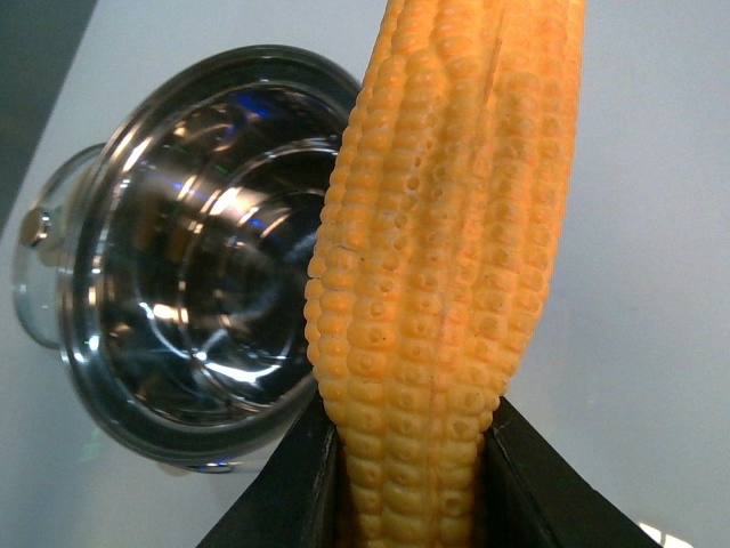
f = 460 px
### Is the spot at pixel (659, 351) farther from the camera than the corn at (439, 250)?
yes

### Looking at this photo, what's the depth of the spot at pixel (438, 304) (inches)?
around 2.9 in

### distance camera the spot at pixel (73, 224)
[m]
around 0.300 m

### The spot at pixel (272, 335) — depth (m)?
around 0.355 m

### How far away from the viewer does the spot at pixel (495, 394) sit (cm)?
around 7.6 cm

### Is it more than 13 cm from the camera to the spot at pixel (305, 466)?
no

